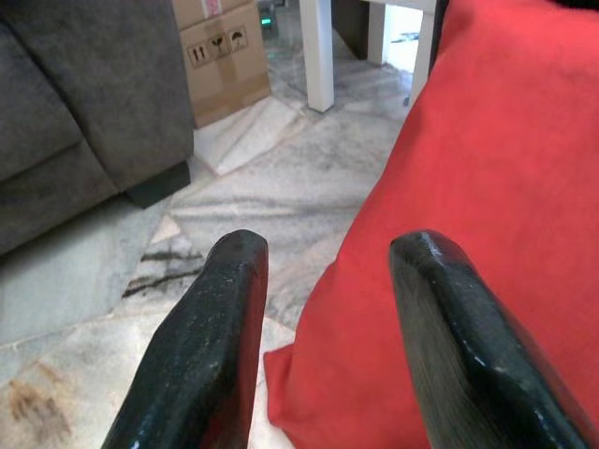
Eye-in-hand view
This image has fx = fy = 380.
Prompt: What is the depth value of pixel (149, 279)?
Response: Around 27.7 inches.

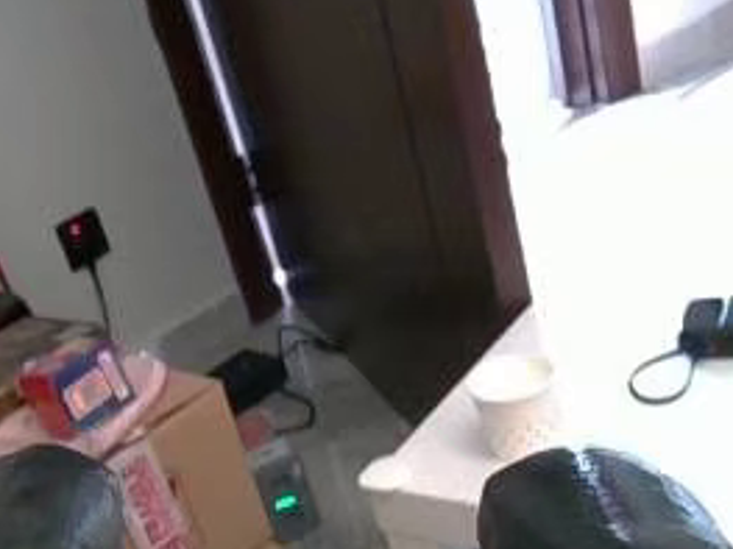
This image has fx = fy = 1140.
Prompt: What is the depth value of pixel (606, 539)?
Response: Around 3.2 inches.

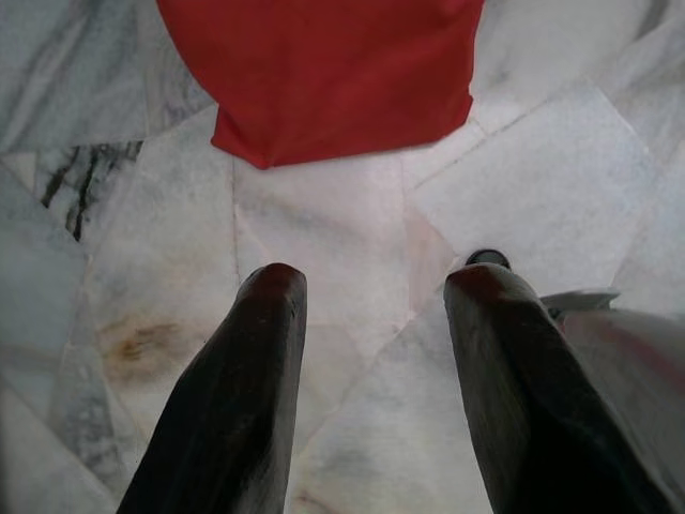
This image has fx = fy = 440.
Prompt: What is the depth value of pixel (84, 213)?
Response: Around 28.0 inches.

